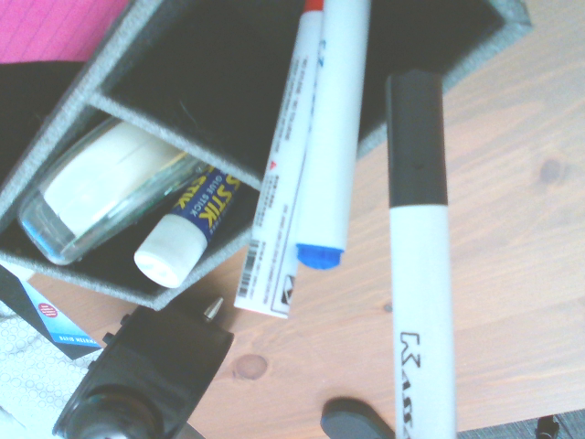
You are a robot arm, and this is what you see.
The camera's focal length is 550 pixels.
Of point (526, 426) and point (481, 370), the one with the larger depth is point (526, 426).
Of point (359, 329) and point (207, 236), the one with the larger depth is point (359, 329).
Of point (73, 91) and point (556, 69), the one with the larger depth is point (556, 69).
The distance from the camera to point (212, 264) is 8.4 in.
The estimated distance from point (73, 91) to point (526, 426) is 54.7 in.
